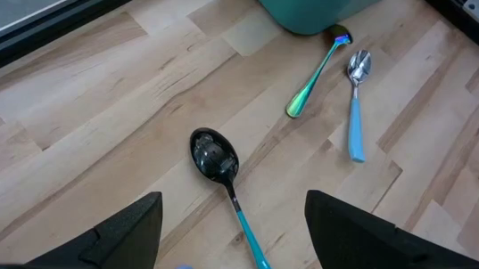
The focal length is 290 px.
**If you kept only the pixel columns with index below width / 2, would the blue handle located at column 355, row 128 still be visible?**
No

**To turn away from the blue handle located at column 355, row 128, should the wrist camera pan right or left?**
Left

